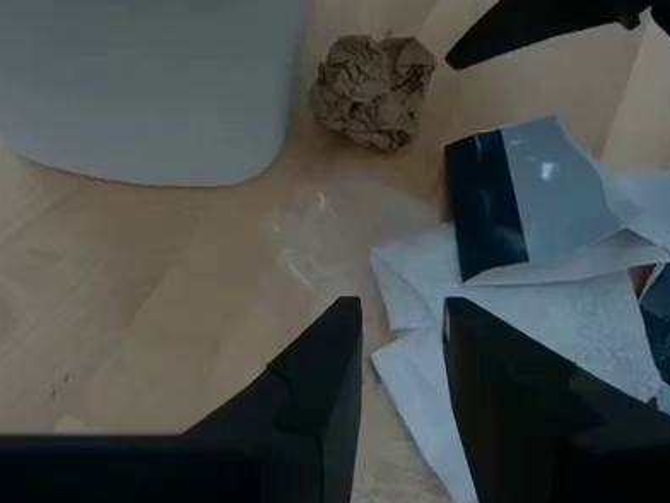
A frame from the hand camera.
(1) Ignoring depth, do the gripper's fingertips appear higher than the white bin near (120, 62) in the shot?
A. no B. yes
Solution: A.
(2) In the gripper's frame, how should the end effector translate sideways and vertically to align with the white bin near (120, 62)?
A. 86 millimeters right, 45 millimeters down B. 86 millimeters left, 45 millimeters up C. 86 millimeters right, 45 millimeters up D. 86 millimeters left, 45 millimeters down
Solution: B.
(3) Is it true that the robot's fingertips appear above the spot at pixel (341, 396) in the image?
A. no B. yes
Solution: B.
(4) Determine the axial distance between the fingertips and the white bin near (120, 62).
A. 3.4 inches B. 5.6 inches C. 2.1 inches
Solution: A.
